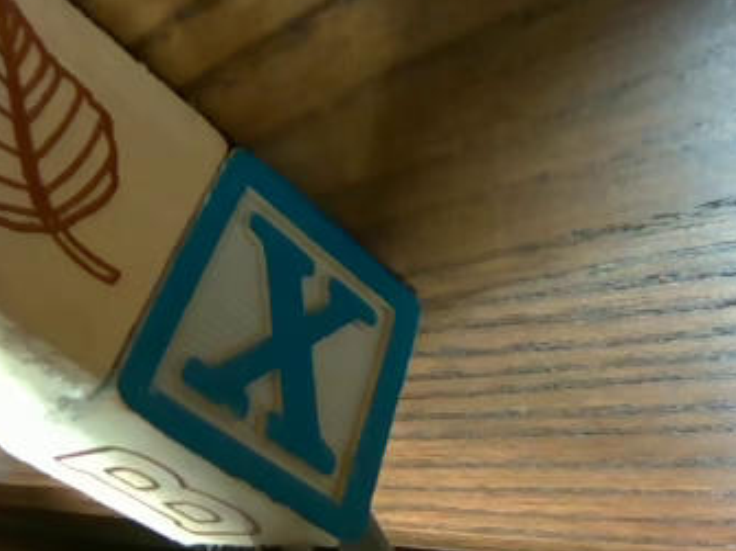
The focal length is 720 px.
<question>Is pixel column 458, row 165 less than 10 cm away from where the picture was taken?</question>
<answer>yep</answer>
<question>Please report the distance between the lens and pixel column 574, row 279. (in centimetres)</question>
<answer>8 cm</answer>
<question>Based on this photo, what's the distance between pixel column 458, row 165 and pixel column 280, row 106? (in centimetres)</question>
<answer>2 cm</answer>
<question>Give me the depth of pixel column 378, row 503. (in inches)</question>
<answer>6 in</answer>
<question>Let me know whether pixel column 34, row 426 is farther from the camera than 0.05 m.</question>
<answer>yep</answer>
